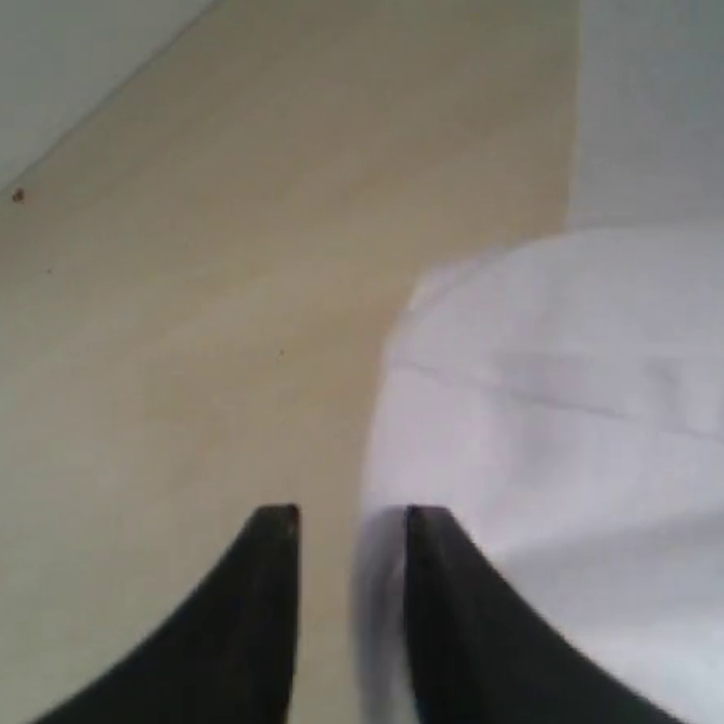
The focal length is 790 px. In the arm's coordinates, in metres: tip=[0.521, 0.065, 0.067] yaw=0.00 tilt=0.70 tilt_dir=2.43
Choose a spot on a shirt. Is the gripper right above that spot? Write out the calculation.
Shirt: pixel (644, 484)
Going straight down, the gripper lands at: (560, 505)
Gap right in the image ~ 0.020 m
Gap up in the image ~ 0.007 m
Image right, in the arm's axes = (cos(yaw), sin(yaw)) = (cos(0.00), sin(0.00)) = (1.000, 0.000)
Image up, in the arm's axes = (-sin(yaw), cos(yaw)) = (0.000, 1.000)
Move = gap right * image right + gap up * image up = 0.020 * (1.000, 0.000) + 0.007 * (0.000, 1.000) = (0.020, 0.007) m
New position = tip + move = (0.521, 0.065) + (0.020, 0.007) = (0.541, 0.072) m
Distance to move = sqrt(0.020**2 + 0.007**2) = 0.021 m
Lined up (within 0.02 m)? 0.021 >= 0.02, so no
